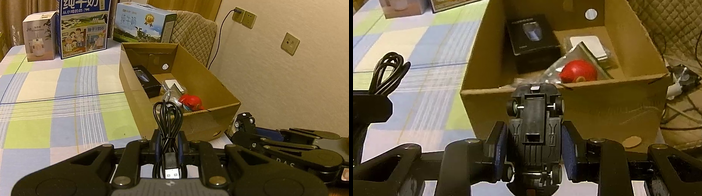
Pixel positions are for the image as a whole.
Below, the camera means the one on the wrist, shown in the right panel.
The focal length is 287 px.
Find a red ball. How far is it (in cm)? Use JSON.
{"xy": [578, 71], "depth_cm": 33.0}
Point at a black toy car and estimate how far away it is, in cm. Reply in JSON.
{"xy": [534, 132], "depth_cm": 13.4}
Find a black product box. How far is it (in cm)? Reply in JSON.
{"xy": [534, 40], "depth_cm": 49.9}
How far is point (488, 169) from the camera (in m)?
0.09
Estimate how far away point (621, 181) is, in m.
0.07
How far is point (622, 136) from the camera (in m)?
0.30
